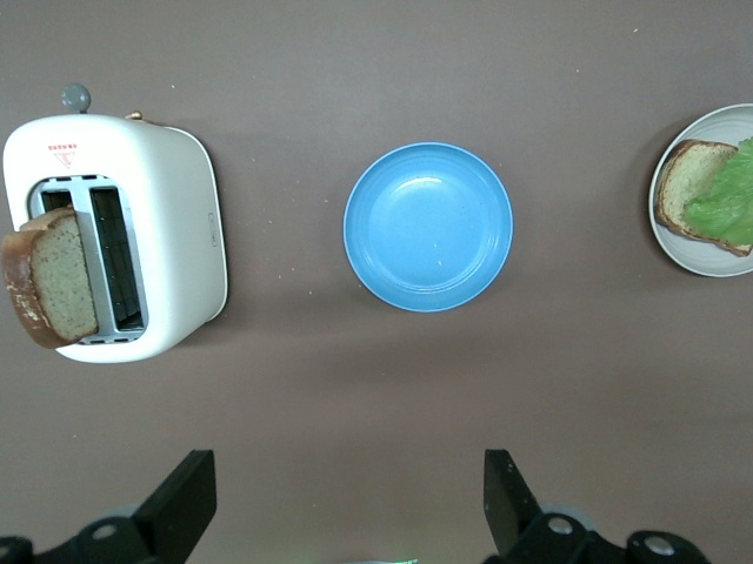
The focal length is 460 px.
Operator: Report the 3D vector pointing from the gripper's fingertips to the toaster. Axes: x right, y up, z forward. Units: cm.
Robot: (-19.8, 15.6, 22.0)
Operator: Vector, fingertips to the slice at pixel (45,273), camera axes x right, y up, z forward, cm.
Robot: (-24.8, 7.3, 18.3)
